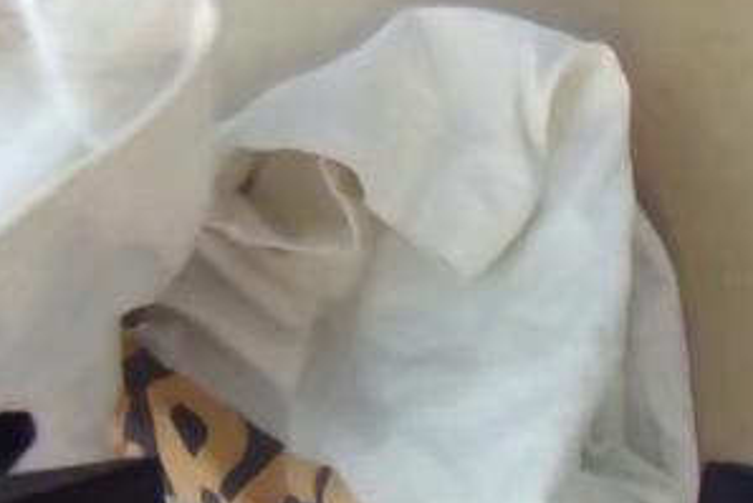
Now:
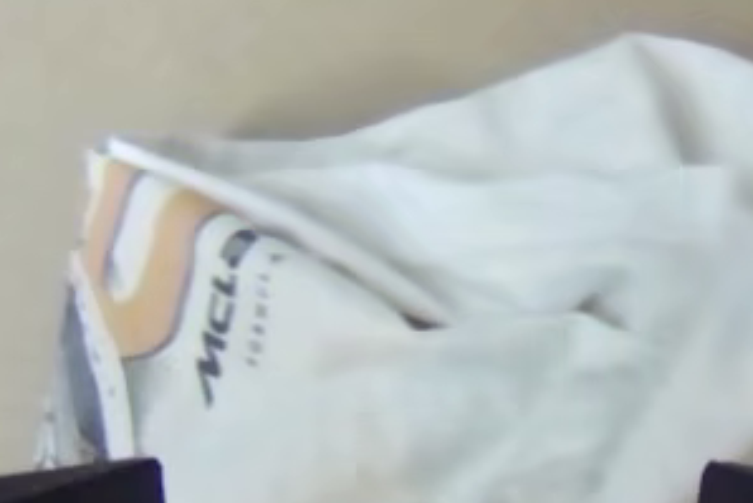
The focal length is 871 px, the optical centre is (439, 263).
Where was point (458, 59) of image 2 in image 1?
[312, 53]
